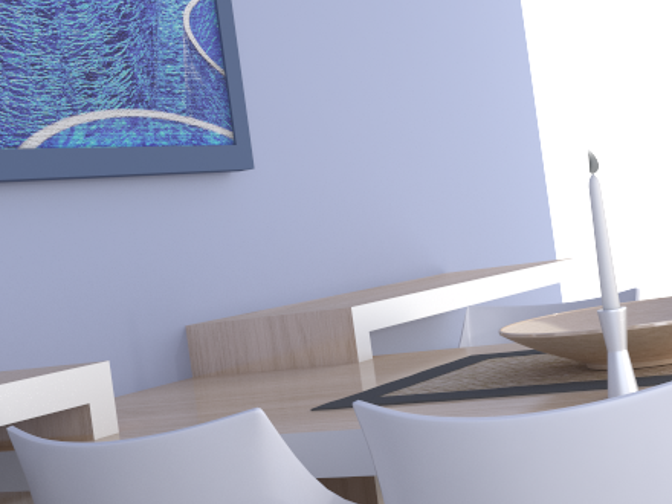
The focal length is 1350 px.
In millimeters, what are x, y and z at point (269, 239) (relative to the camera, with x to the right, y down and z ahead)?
(-169, -34, 3539)

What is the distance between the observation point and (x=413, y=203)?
419 cm

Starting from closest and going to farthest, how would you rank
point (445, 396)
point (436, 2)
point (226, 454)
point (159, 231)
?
point (226, 454) < point (445, 396) < point (159, 231) < point (436, 2)

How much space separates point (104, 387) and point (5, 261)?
583 millimetres

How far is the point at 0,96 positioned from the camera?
2.73 meters

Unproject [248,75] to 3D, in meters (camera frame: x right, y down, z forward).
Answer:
(-0.23, -0.46, 3.54)

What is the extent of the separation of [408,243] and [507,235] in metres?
0.70

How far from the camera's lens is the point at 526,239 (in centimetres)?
485

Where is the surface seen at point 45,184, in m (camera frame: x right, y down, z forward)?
(-0.60, -0.14, 2.90)

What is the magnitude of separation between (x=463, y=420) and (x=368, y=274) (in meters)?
2.43

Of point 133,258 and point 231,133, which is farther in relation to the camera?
point 231,133

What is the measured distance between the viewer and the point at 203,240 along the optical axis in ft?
10.9

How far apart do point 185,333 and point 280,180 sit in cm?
58

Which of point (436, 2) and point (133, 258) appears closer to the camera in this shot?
point (133, 258)

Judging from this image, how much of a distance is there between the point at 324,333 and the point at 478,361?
0.52 metres

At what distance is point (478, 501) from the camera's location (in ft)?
4.98

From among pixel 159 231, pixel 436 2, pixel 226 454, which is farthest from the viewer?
pixel 436 2

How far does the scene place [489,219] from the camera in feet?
15.1

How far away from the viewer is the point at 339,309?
299 cm

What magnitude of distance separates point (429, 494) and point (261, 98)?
215 centimetres

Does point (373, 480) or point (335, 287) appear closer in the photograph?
point (373, 480)

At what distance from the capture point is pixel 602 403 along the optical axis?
143 cm

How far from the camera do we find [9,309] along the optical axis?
278 centimetres
